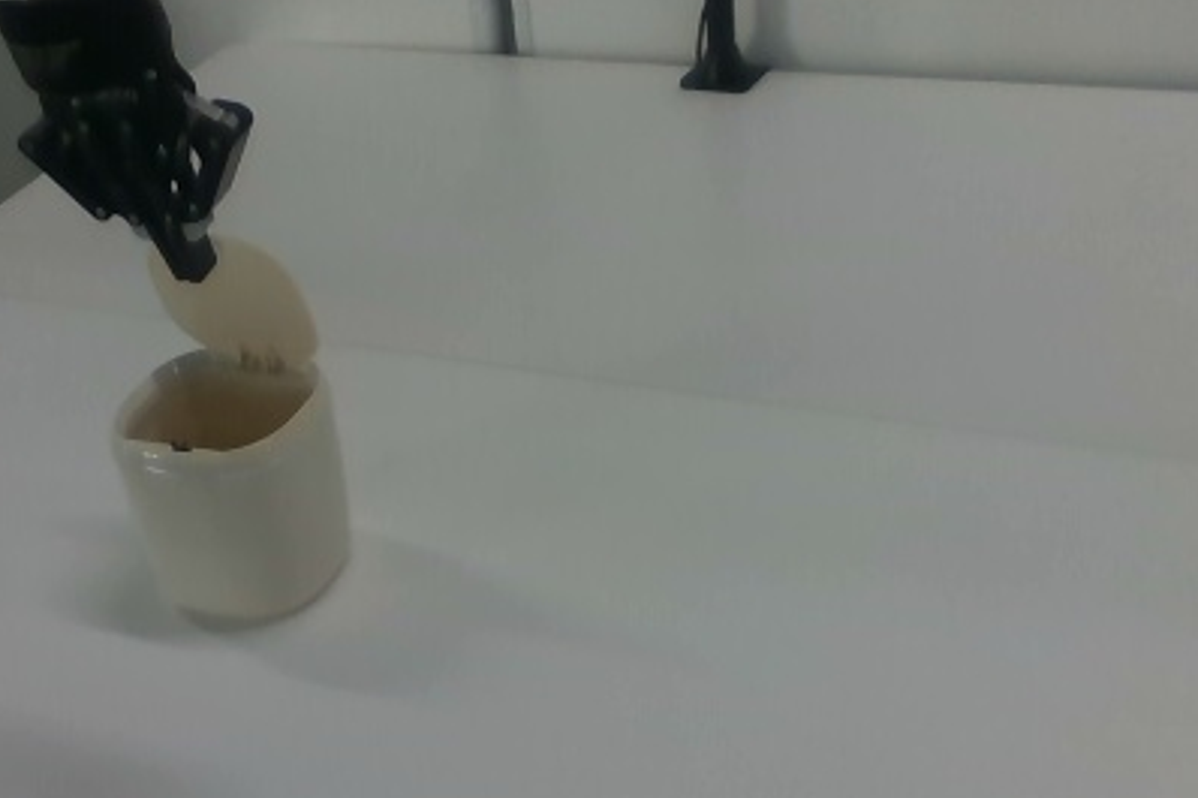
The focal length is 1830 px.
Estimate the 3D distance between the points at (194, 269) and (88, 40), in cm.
14.7
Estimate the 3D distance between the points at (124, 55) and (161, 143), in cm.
5.5
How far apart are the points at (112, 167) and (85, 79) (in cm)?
6.6
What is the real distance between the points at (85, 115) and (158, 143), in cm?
3.8
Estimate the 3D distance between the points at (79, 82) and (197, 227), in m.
0.109
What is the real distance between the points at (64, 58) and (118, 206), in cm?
10.9
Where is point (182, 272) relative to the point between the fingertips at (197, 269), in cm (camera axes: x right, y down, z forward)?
-0.7, 0.2, -0.7
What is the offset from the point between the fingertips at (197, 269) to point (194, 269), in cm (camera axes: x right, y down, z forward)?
0.1, 0.2, -1.6
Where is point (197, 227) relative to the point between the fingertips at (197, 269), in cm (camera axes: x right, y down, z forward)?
0.4, -1.9, -2.9
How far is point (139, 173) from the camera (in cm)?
90.7
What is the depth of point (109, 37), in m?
0.845
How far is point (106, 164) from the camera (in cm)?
91.1
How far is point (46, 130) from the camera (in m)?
0.929
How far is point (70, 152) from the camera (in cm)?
93.3
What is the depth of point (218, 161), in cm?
88.8
